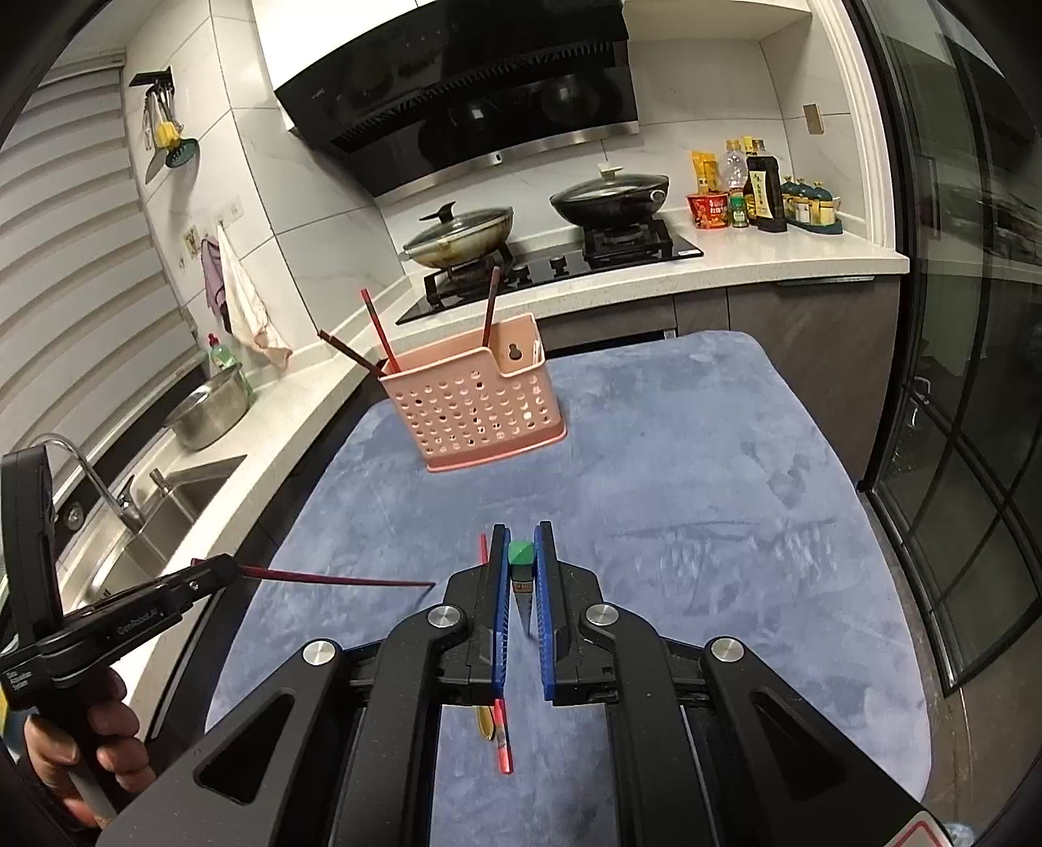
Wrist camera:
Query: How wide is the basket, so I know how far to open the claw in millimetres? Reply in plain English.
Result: From the image, the width of the basket is estimated at 179 mm.
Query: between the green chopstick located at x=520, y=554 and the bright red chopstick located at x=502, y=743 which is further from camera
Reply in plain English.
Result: In terms of distance to the camera, between the green chopstick located at x=520, y=554 and the bright red chopstick located at x=502, y=743 the larger belongs to the bright red chopstick.
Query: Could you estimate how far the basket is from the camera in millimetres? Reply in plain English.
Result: The distance from the camera to the basket comes out to 460 mm.
